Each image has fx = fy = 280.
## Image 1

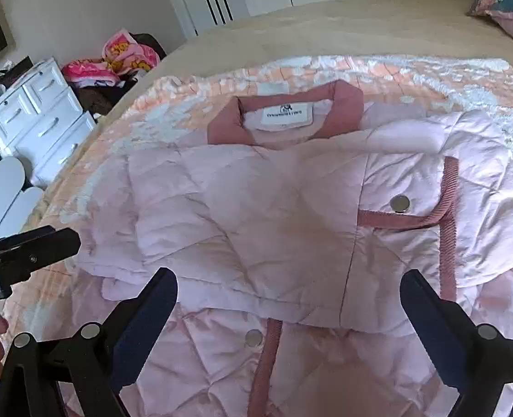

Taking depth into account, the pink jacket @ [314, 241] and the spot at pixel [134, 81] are 182.2 centimeters apart.
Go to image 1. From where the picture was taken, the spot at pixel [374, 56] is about 51.1 centimeters away.
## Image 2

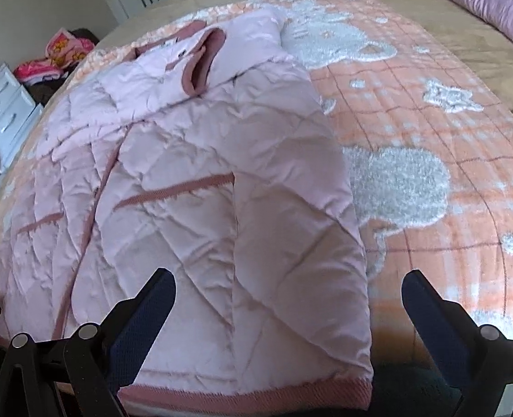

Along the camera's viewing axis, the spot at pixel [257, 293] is 16.6 centimeters out.
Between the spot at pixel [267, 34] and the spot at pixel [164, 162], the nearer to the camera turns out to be the spot at pixel [164, 162].
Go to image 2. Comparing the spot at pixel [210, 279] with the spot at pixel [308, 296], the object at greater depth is the spot at pixel [210, 279].
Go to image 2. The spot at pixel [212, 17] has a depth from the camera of 61.3 centimeters.
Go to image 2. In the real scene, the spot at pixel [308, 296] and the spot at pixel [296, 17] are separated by 53.8 centimeters, point to point.
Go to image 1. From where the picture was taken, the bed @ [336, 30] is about 72.1 centimeters away.
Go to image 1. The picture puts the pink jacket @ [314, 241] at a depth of 20.2 centimeters.
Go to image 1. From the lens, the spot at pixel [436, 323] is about 7.1 centimeters away.
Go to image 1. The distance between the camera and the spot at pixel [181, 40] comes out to 279.4 centimeters.
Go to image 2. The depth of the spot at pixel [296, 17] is 46.7 centimeters.
